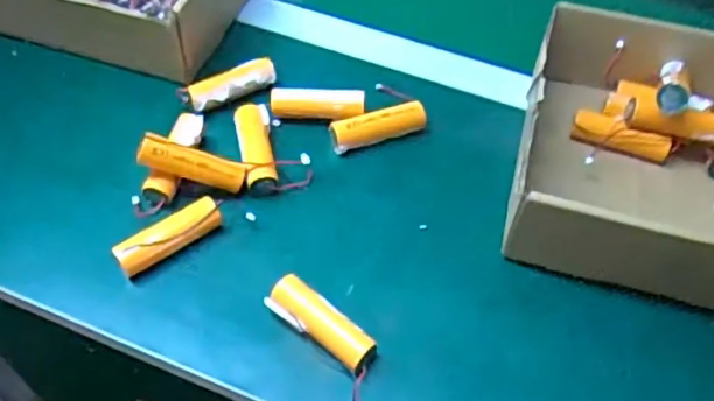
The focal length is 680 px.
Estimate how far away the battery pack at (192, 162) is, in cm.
46.2
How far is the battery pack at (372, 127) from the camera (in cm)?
51.1
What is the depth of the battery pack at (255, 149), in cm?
49.4
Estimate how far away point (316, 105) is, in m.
0.51
